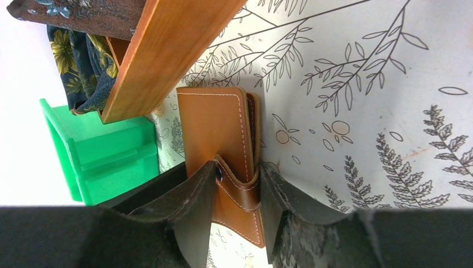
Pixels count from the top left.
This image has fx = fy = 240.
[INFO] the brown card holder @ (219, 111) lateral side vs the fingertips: left
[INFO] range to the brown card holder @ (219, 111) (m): 0.140
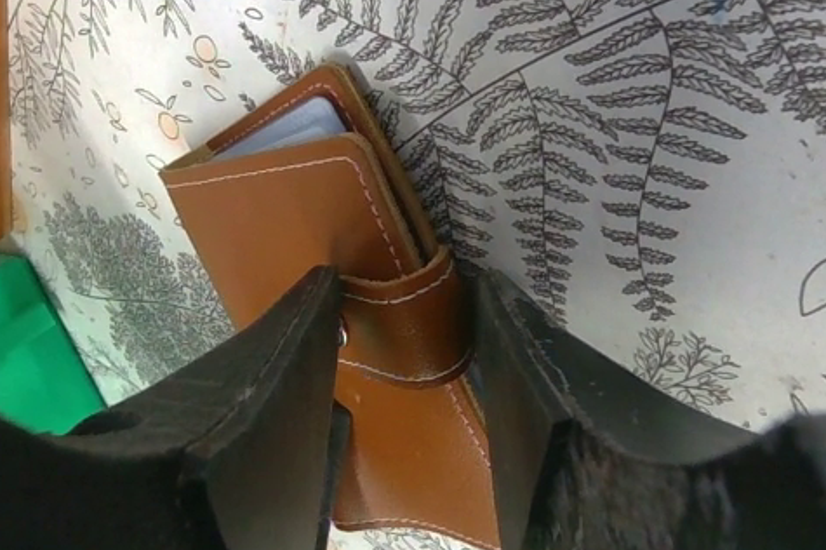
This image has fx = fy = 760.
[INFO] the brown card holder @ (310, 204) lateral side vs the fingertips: left
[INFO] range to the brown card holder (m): 0.151
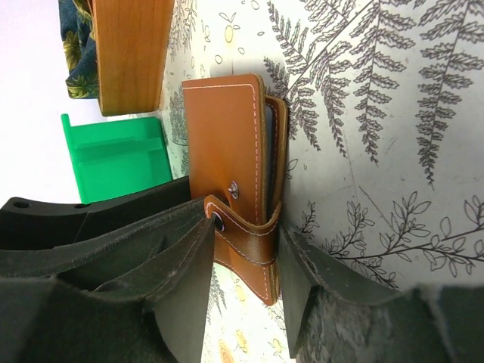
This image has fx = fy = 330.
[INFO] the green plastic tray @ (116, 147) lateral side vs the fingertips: left
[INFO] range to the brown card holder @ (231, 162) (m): 0.150
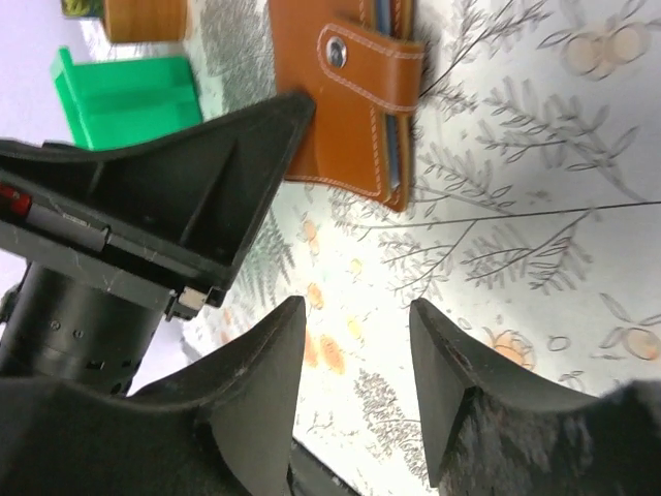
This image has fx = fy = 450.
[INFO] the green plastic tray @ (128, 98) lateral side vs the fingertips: left
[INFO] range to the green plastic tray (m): 0.295
